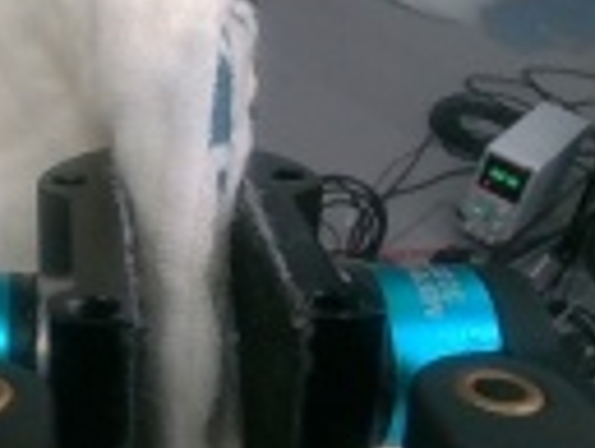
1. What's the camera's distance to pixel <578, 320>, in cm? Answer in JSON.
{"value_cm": 151.1}
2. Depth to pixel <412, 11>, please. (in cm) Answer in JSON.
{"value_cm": 231.7}
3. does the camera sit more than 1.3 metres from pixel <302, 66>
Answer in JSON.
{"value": true}
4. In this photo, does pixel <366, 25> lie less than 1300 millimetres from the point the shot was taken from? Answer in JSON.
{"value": false}
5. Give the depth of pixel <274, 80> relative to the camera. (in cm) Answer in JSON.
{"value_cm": 197.6}
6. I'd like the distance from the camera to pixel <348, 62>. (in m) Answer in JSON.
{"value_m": 2.080}
